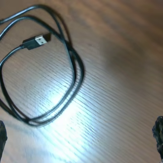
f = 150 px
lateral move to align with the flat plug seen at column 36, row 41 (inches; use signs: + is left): +2
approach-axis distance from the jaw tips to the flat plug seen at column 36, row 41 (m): 0.13
